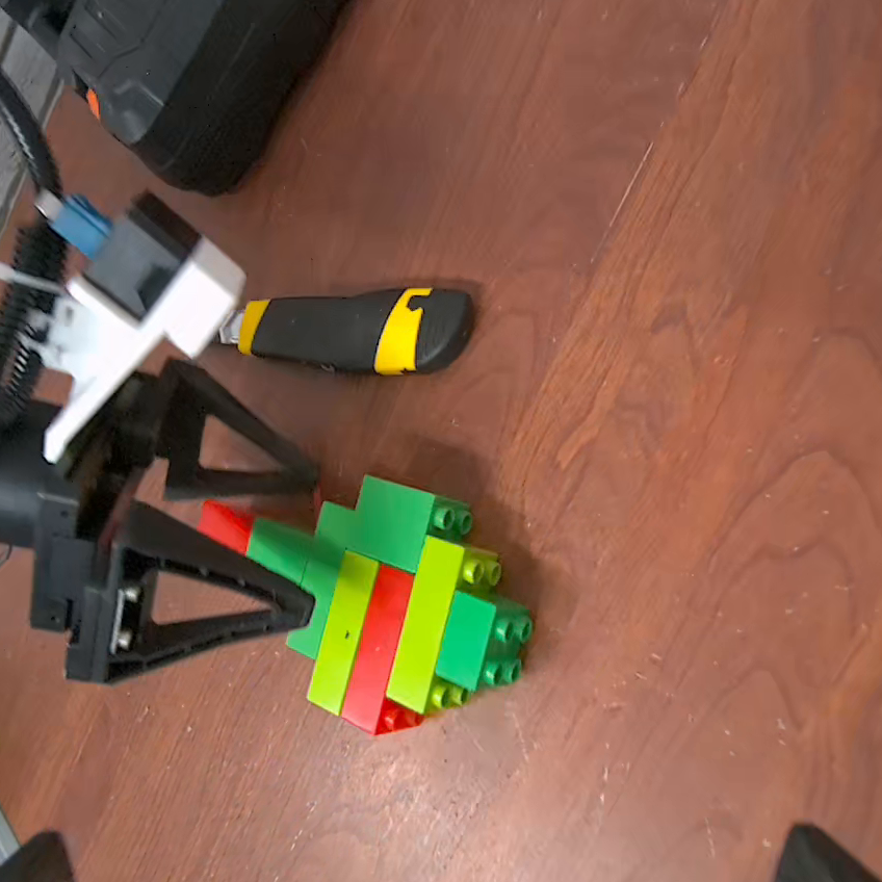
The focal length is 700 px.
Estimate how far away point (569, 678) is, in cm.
27.8
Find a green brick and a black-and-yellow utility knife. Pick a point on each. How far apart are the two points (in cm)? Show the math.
Green brick: pixel (355, 573), depth: about 30.0 cm
Black-and-yellow utility knife: pixel (390, 331), depth: about 32.9 cm
Gap across the image: about 10.3 cm
Depth gap = 32.9 - 30.0 = 2.9 cm
Total distance = sqrt(gap across the image^2 + depth gap^2) = sqrt(10.3^2 + 2.9^2) = 10.7 cm
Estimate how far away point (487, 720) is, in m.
0.293
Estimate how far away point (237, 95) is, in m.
0.382
